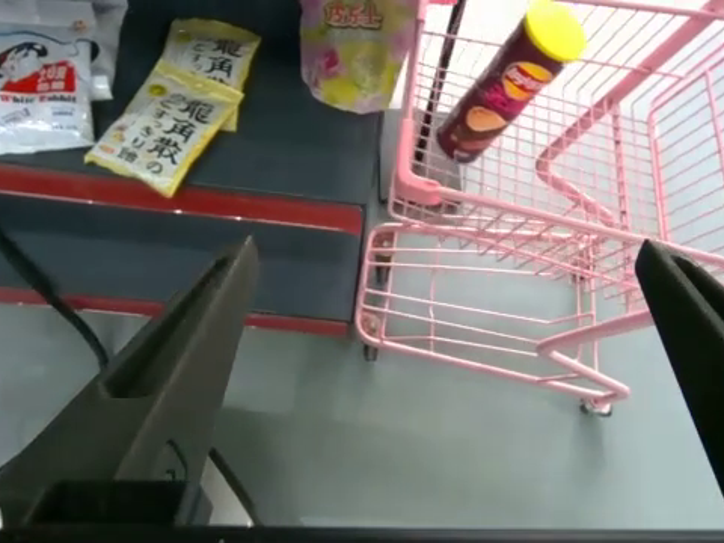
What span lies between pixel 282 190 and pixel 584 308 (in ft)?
2.975

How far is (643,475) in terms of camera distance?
113.5 centimetres

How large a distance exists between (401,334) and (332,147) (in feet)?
1.789

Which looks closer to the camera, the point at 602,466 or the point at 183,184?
the point at 183,184

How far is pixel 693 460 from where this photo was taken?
1.156 m

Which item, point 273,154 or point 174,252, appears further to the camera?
point 174,252

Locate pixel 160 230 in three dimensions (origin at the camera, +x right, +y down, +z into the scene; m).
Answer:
(-0.424, -0.087, 1.094)

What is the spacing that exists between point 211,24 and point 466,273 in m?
0.782

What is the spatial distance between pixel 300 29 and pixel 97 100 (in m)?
0.301

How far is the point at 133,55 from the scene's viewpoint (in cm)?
76.8

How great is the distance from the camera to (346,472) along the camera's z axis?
3.553ft

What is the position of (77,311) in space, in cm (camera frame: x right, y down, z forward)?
(-59.9, 8.5, 110.5)

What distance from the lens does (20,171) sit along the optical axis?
2.283 ft

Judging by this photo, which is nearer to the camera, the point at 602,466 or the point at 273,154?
the point at 273,154

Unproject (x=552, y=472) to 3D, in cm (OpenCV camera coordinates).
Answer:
(44.4, 47.1, 111.9)

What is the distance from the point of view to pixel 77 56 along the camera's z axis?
0.708 metres

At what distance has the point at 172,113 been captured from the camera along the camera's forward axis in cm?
71.2

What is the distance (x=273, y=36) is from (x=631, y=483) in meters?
1.220

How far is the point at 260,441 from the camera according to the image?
1.090m

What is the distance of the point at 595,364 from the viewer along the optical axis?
47.02 inches

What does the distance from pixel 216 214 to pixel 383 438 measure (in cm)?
65.0
